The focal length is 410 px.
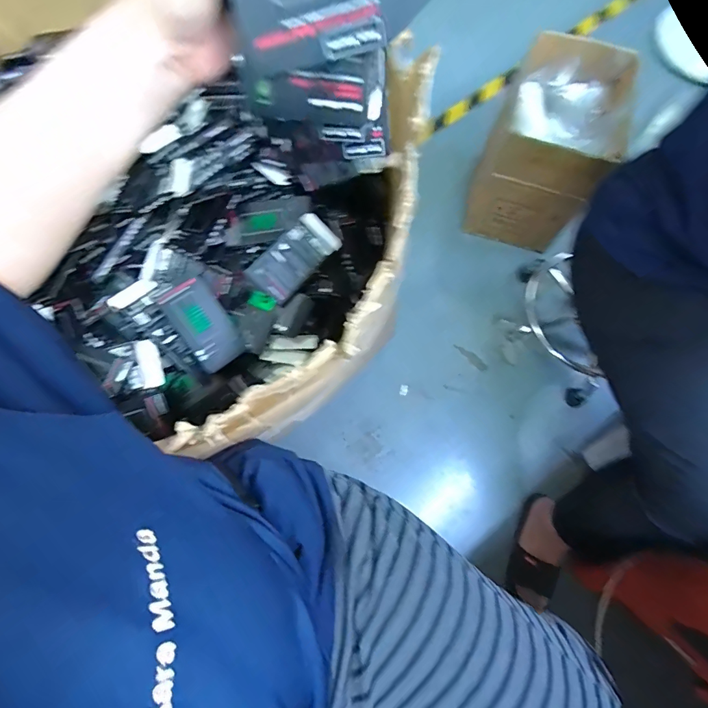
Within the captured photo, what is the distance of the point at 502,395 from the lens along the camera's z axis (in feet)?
3.50

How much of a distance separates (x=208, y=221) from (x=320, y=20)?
0.55 metres

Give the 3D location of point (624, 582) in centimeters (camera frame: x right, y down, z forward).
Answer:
(51.8, 43.8, 79.1)

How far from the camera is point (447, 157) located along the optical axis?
1.21m

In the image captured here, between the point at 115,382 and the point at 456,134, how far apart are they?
3.687 ft

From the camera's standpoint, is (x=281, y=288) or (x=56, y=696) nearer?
(x=56, y=696)

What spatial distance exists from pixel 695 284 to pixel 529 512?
21.96 inches

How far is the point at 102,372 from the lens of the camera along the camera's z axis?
58.2 cm

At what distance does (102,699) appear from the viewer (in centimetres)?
14.5

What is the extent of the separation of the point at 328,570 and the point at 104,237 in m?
0.59

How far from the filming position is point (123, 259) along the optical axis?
671mm

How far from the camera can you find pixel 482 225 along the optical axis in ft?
3.58

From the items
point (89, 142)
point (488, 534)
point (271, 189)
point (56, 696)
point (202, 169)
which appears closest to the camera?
point (56, 696)

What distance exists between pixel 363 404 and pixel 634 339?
1.885 feet

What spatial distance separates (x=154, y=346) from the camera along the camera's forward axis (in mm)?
625

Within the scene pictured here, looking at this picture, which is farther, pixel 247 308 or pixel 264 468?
pixel 247 308

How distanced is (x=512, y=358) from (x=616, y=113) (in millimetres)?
590

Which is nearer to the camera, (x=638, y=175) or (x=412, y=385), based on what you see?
(x=638, y=175)

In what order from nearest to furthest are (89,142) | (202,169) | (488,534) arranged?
(89,142) < (202,169) < (488,534)

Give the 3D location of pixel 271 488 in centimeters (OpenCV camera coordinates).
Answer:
(-7.9, 12.9, 39.6)

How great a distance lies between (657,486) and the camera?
0.56 meters

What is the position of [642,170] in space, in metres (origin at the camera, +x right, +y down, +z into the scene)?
(0.378, -0.240, 0.541)

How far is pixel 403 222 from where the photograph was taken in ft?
1.30
